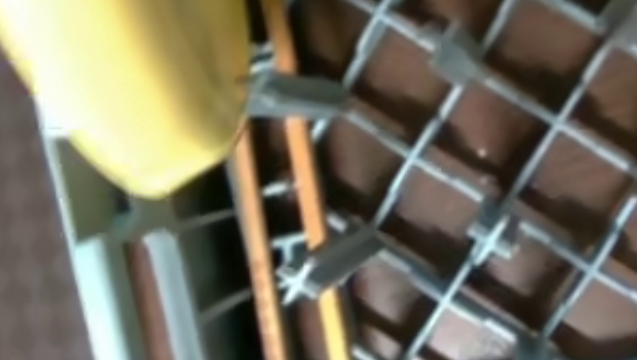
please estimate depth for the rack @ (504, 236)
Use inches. About 10.1 in
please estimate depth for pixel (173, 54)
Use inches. About 5.4 in
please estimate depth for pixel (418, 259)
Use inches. About 10.7 in
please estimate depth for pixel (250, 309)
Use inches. About 11.2 in
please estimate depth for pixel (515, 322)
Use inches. About 10.3 in
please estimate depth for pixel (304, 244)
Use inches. About 10.9 in
